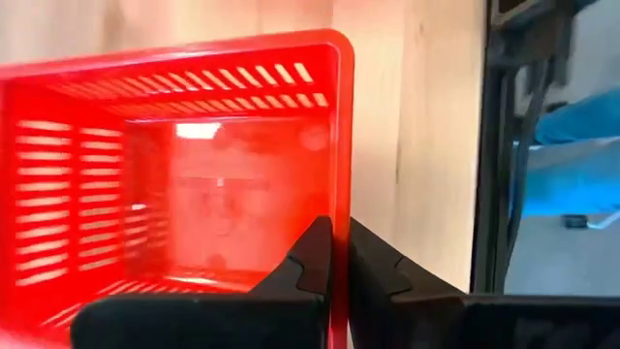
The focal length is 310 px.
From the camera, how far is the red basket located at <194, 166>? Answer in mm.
173

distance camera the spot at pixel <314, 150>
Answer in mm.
158

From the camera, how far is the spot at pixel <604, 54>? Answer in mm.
926

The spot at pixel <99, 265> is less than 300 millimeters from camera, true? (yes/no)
yes

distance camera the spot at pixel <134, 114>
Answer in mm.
171

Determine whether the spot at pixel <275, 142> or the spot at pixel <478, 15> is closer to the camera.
spot at pixel <275, 142>

